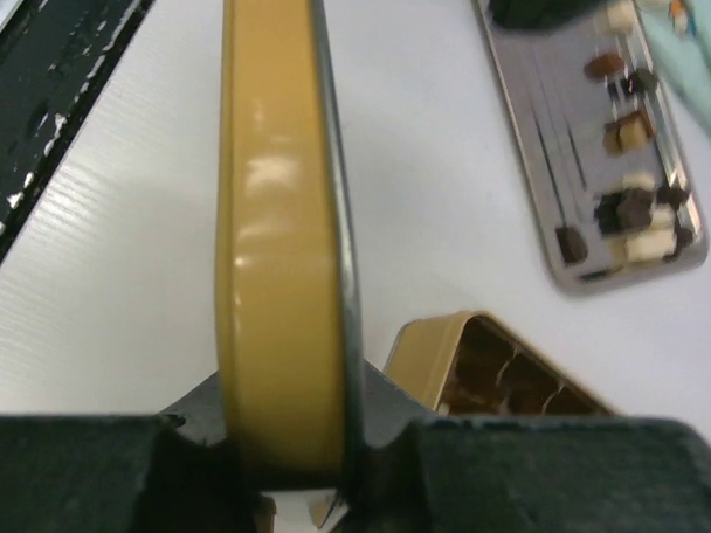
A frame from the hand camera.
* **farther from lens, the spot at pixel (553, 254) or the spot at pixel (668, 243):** the spot at pixel (668, 243)
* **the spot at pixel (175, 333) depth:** 265 millimetres
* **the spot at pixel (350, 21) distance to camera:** 377 millimetres
